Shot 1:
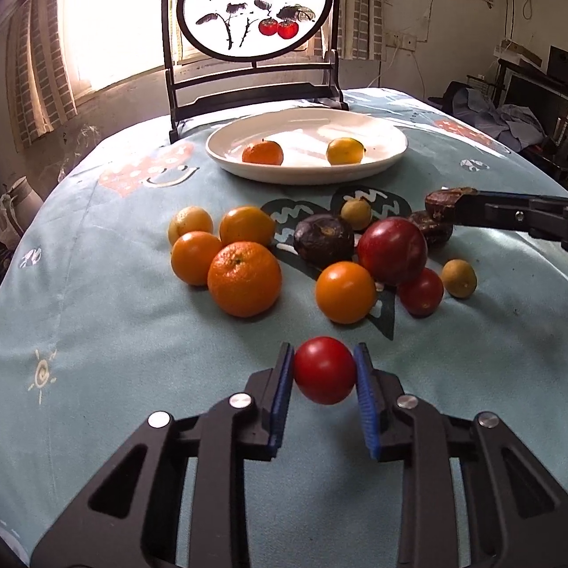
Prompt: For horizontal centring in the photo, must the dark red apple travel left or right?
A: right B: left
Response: B

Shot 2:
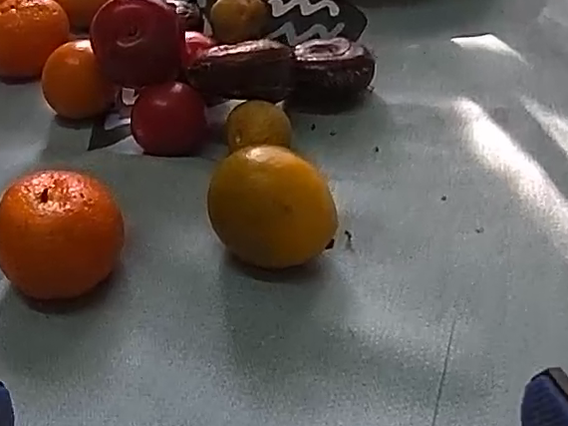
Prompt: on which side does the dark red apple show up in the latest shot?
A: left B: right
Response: A

